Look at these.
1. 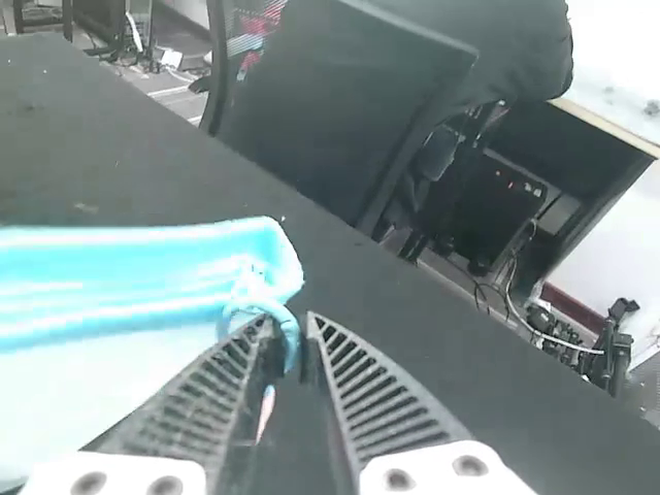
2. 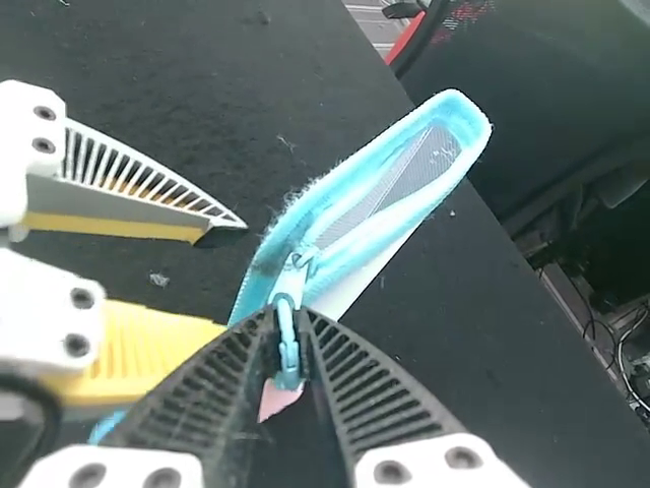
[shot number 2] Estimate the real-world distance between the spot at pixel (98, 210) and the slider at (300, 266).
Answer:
approx 7.8 cm
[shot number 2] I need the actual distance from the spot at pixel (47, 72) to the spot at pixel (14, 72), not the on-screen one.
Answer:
Approximately 2.3 cm.
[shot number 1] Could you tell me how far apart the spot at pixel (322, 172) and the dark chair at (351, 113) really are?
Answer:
They're about 11.0 cm apart.
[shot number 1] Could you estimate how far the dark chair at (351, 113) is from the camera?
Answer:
Maybe 68.8 cm.
